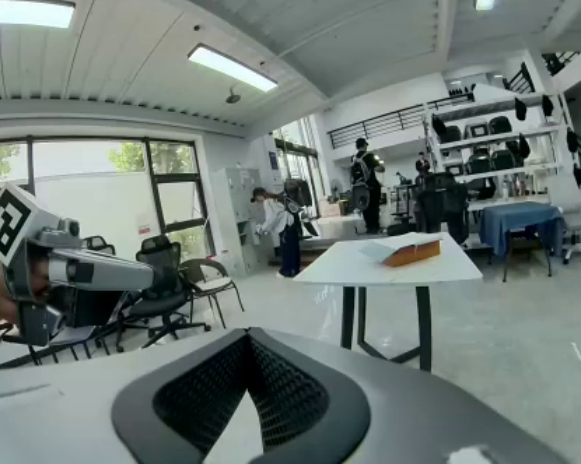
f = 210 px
(1) Of the point at (112, 169) and the point at (192, 158), which sits deeper in the scene?
Solution: The point at (192, 158).
(2) Of the point at (430, 341) and the point at (132, 222), which sits deeper in the scene?
Solution: The point at (132, 222).
(3) Of the point at (441, 151) and the point at (238, 148), which sits deeper in the scene?
Solution: The point at (238, 148).
